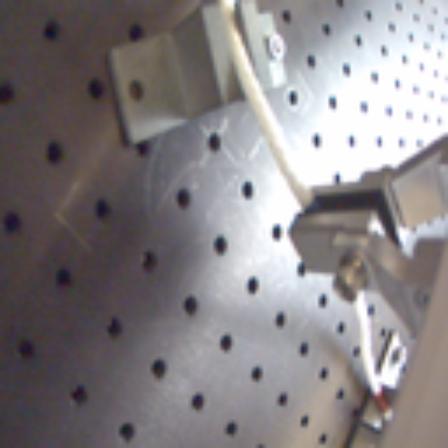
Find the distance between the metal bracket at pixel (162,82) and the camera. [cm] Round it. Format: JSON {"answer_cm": 14}
